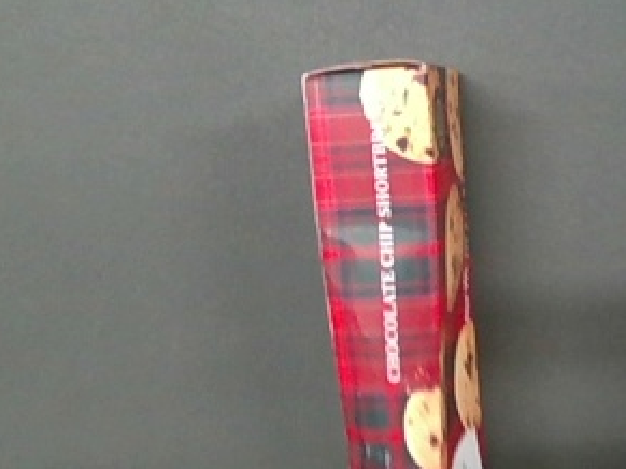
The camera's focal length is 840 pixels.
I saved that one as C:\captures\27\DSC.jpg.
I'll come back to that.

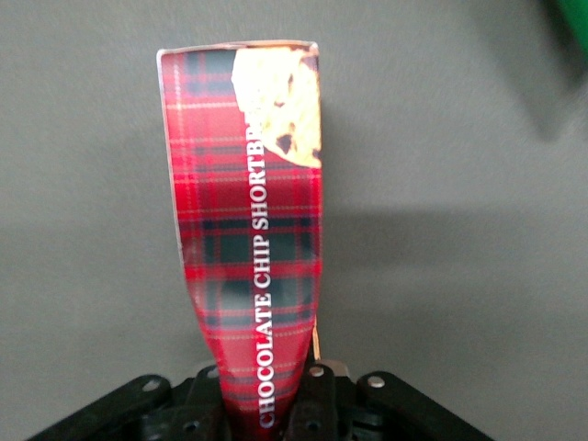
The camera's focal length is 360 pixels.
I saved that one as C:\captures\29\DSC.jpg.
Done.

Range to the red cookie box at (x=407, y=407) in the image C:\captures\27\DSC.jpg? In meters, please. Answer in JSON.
{"estimate_m": 0.27}
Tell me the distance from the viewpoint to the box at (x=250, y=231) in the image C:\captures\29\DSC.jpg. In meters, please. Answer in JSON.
{"estimate_m": 0.09}
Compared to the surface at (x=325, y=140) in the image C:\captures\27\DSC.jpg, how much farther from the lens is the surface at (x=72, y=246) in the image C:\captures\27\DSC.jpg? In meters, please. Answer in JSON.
{"estimate_m": 0.13}
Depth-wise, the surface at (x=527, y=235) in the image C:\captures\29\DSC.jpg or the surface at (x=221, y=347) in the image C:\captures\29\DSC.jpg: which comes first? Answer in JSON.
{"estimate": "surface at (x=221, y=347) in the image C:\\captures\\29\\DSC.jpg"}
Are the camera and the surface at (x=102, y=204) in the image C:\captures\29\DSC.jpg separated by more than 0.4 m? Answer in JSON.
{"estimate": false}
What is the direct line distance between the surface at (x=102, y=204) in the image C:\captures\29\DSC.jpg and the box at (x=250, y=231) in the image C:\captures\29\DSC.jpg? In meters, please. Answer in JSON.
{"estimate_m": 0.13}
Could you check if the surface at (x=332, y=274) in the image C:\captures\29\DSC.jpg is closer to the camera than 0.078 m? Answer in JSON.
{"estimate": false}
